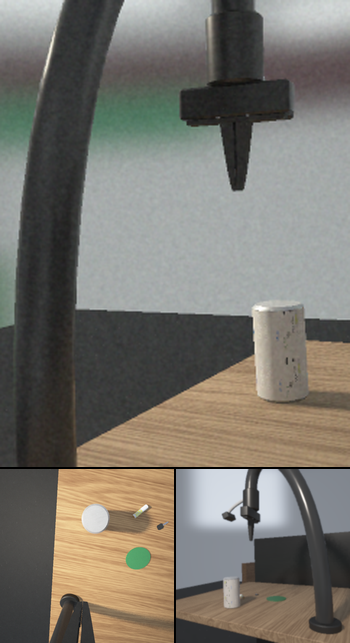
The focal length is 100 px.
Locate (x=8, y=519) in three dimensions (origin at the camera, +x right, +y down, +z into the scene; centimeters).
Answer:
(-84.2, -40.2, 110.6)

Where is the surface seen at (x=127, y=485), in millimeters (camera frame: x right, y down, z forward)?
(127, -221, 293)

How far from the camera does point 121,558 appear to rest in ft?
1.24

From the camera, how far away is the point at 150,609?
17.87 inches

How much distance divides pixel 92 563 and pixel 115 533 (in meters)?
0.15

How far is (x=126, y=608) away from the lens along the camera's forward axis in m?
0.46

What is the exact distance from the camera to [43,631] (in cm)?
172.2

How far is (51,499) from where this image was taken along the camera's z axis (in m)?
1.00

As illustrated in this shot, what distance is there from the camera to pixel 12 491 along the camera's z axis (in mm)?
1009

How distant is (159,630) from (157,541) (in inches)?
19.73

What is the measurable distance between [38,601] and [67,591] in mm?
1315

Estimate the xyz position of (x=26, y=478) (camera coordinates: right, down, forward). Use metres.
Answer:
(-0.573, -0.737, 0.960)

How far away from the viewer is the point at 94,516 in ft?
0.72

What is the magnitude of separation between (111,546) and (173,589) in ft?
1.15

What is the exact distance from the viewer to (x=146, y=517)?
1.044ft

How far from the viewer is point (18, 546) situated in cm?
120.7
